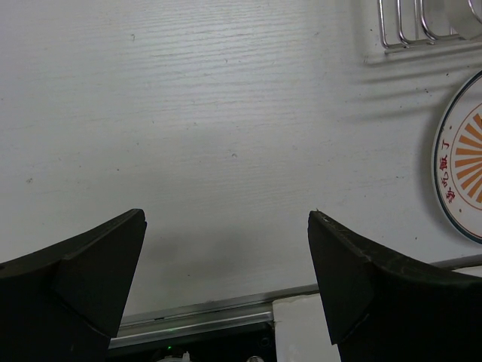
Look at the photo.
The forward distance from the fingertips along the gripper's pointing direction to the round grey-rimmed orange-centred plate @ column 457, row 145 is 120 millimeters.
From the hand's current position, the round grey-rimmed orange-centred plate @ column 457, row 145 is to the right.
